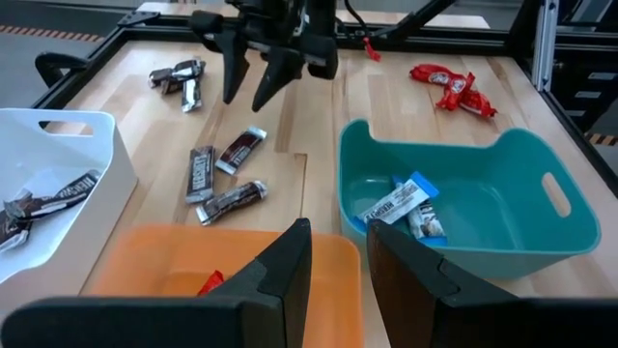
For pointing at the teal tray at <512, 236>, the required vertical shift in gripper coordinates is down.
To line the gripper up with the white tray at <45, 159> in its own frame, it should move 314 millimetres left and 46 millimetres down.
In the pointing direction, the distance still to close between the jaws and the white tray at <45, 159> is 240 millimetres.
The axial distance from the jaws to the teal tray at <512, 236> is 181 millimetres.
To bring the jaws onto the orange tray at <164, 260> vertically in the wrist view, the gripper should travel 108 millimetres down.
